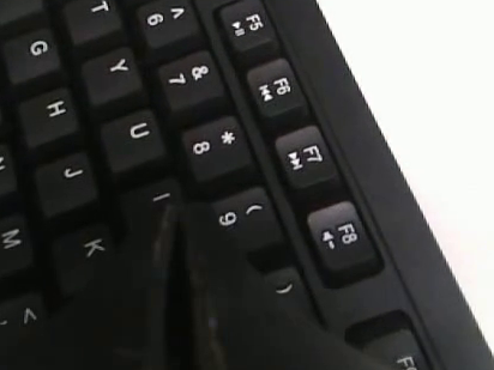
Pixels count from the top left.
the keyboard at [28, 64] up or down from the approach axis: Up
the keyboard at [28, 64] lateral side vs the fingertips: Left
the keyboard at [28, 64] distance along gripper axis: 5 cm
